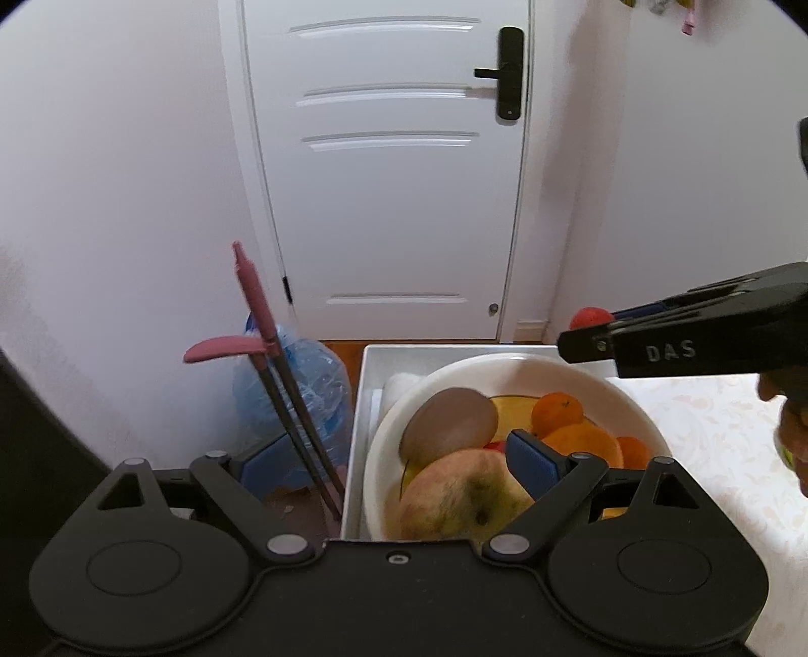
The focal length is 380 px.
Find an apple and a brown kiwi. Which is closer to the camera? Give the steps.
Apple: at (464, 496), depth ≈ 15.6 cm
Brown kiwi: at (449, 423), depth ≈ 21.8 cm
Compare the depths: 15.6 < 21.8
Closer to the camera: apple
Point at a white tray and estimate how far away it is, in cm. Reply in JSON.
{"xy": [408, 354], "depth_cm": 27.3}
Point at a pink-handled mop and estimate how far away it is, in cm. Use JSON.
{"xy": [253, 293], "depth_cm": 34.7}
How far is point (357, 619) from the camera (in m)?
0.044
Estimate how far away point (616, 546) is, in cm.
5.4
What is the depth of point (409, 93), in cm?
83.4
